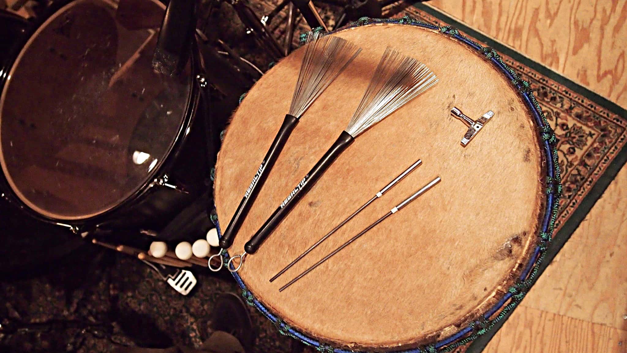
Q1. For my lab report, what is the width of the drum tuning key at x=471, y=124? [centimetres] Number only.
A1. 5.0

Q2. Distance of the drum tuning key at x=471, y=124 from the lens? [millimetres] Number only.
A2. 647

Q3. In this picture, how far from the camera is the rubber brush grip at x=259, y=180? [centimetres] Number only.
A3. 68.7

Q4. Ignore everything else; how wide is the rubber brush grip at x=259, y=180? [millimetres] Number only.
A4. 15

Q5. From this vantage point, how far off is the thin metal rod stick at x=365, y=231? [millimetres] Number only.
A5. 667

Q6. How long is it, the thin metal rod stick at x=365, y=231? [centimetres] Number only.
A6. 23.6

